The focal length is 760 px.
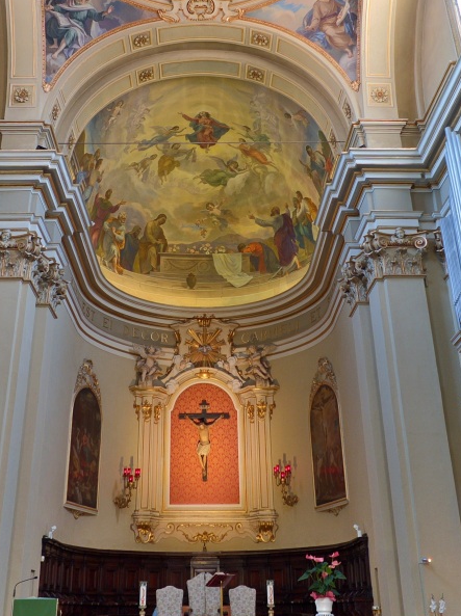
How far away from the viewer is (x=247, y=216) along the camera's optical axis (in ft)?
70.3

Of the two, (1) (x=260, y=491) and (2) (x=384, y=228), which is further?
(1) (x=260, y=491)

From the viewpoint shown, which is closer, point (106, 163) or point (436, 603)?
point (436, 603)

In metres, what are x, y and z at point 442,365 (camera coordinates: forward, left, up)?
(13.62, -3.73, -0.99)

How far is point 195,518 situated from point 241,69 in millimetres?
11195

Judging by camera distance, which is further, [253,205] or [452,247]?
[253,205]

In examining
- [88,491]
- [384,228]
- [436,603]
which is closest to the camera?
[436,603]

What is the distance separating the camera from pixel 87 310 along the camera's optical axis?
1898 cm

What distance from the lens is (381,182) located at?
48.2ft

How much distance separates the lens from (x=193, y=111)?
19.0m

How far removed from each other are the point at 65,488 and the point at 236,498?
16.5 feet

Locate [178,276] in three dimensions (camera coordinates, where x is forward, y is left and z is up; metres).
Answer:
(22.11, 1.53, 0.92)

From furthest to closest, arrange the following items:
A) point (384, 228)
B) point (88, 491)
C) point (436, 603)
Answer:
point (88, 491) > point (384, 228) > point (436, 603)

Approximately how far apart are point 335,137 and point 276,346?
639 cm

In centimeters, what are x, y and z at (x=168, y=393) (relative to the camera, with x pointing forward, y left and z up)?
(2054, 168, -226)

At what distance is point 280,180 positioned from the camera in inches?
798

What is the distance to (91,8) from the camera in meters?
16.0

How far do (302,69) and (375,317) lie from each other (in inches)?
244

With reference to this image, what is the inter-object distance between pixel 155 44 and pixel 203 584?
1158cm

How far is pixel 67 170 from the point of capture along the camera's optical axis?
1533 centimetres

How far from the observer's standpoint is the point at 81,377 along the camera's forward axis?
1819 centimetres

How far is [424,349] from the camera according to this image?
13.5 m

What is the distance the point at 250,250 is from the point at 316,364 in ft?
13.5
